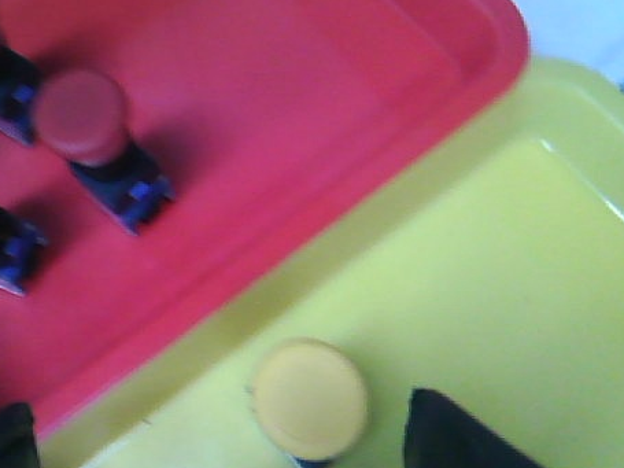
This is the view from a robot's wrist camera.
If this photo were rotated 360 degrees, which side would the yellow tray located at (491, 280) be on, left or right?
right
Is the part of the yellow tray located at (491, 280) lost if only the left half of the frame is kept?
yes
